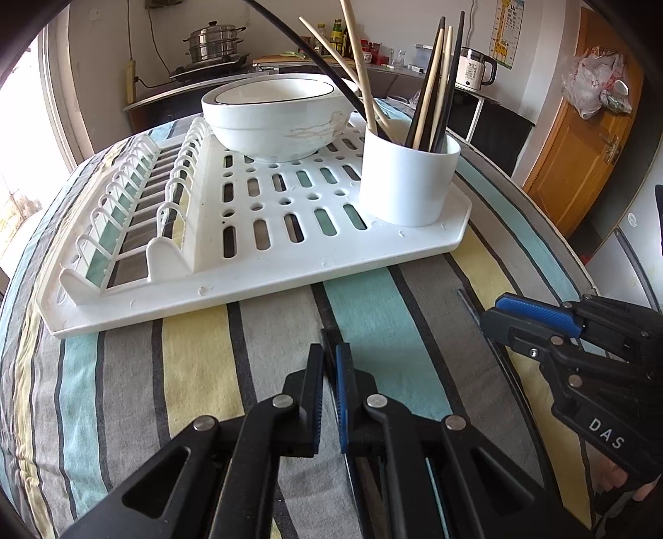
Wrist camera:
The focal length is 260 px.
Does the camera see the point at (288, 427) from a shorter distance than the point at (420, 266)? yes
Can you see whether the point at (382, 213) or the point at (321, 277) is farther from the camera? the point at (382, 213)
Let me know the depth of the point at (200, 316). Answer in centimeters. approx. 12.2 cm
